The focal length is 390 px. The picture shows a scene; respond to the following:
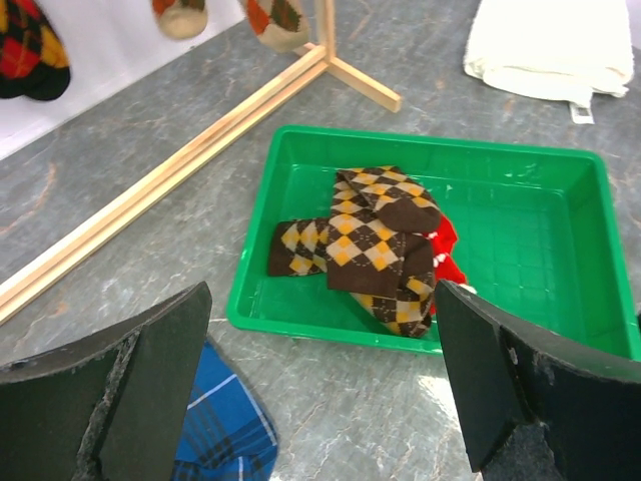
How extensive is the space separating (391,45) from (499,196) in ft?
1.01

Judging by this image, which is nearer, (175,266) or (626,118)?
(175,266)

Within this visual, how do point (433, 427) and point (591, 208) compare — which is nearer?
point (433, 427)

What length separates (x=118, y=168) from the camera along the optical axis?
1.741 feet

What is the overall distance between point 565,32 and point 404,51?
22.6 cm

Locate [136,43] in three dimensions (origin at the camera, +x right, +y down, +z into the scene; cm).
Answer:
(-28.6, -29.9, 58.6)

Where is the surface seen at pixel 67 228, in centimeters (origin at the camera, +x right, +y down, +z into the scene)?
(-32.8, -1.6, 49.2)

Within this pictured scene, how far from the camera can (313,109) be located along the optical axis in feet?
1.84

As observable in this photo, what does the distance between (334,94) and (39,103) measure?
42.2 centimetres

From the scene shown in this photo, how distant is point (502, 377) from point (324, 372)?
1.071ft

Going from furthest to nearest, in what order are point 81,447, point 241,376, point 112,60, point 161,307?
point 112,60 → point 241,376 → point 161,307 → point 81,447

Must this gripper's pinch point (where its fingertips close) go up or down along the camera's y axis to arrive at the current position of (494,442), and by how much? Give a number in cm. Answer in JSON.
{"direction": "down", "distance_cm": 3.1}

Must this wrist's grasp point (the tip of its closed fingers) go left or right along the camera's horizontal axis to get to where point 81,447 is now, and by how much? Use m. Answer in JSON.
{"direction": "left", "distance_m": 0.044}

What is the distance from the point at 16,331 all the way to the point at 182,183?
250 millimetres

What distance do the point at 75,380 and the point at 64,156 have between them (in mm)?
593

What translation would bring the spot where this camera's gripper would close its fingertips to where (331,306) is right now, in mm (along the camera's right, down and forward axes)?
(7, 51, 277)

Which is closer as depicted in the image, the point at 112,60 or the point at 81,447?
the point at 81,447

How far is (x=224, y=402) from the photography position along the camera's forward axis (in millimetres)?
372

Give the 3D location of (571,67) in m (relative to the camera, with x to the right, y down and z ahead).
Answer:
(0.334, -0.237, 0.529)

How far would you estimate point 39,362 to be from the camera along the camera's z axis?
7.8cm

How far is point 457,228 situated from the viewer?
46.0 cm

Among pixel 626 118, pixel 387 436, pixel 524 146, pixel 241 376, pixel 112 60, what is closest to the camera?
pixel 387 436

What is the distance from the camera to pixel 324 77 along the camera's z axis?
0.59 m

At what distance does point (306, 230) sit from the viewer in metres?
0.41

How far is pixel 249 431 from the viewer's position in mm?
366

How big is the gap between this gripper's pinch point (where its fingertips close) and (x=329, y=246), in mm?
229

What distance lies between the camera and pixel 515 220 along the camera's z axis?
1.517ft
